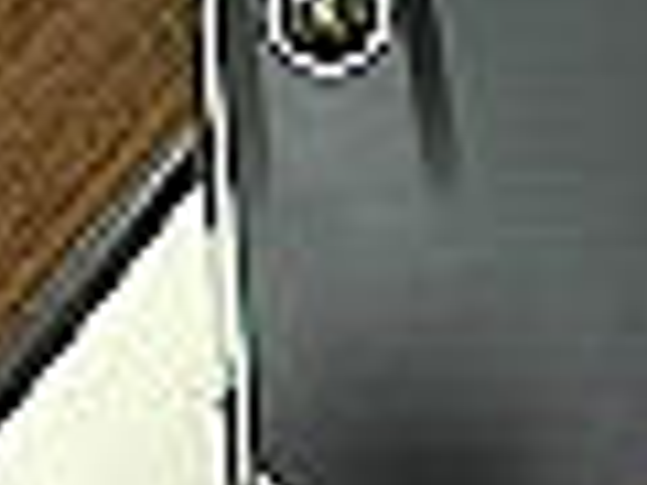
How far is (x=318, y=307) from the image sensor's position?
43.8 cm

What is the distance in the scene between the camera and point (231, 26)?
45.2cm

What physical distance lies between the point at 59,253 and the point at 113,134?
0.087 meters

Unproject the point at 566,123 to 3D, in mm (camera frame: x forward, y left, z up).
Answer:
(440, -111, 54)

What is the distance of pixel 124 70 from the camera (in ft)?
2.374

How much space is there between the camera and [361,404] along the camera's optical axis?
1.406 ft

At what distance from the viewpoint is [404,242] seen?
17.29 inches

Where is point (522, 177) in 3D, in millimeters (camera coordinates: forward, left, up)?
(438, -90, 29)

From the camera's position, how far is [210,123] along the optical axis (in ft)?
1.476

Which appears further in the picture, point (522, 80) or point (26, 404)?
point (26, 404)

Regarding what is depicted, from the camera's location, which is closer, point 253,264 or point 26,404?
point 253,264

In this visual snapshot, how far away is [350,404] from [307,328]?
0.122 feet

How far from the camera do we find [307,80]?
1.476ft

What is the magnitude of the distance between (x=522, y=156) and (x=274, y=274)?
0.399ft

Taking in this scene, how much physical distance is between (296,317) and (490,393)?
9.0 cm

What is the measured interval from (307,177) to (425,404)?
4.41 inches

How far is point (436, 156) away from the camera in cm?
44.3

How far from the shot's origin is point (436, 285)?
1.426ft

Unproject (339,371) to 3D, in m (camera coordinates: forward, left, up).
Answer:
(0.433, -0.008, -0.055)

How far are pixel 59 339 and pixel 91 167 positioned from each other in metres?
0.117

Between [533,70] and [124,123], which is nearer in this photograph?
[533,70]
